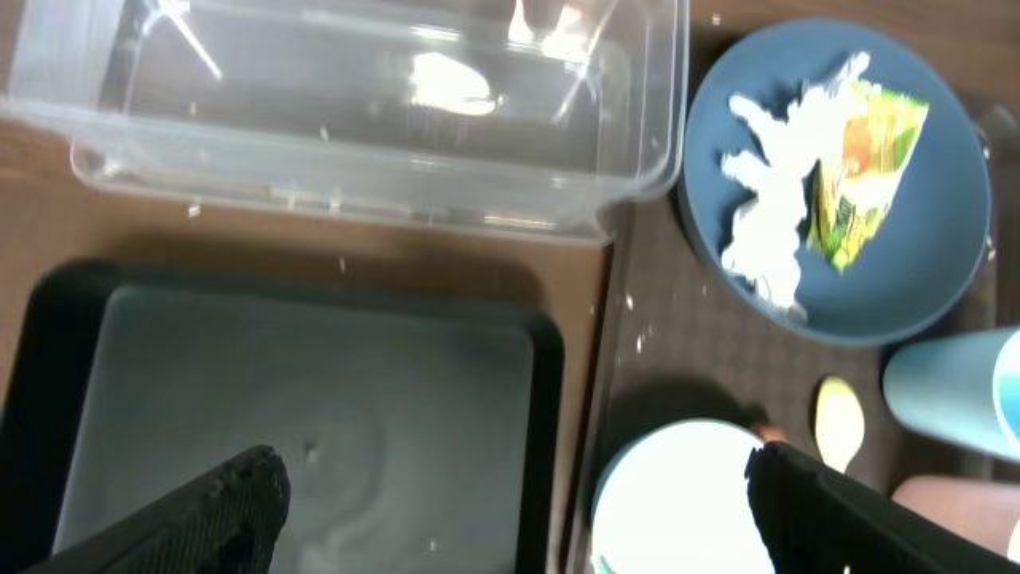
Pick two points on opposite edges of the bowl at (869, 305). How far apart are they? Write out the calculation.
Real size ~ 20.3 cm
Edges: (716, 62), (955, 301)
Apparent size = sqrt((955 - 716)**2 + (301 - 62)**2) = 338 px
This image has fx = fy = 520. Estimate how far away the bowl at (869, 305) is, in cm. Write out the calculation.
Distance = focal length * real size / apparent size = 520 * 20.3 / 338 = 31.2 cm
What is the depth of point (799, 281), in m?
0.348
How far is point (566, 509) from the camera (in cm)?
30.9
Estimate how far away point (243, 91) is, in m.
0.319
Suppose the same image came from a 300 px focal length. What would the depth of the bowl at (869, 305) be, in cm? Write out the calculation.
Distance = focal length * real size / apparent size = 300 * 20.3 / 338 = 18.0 cm
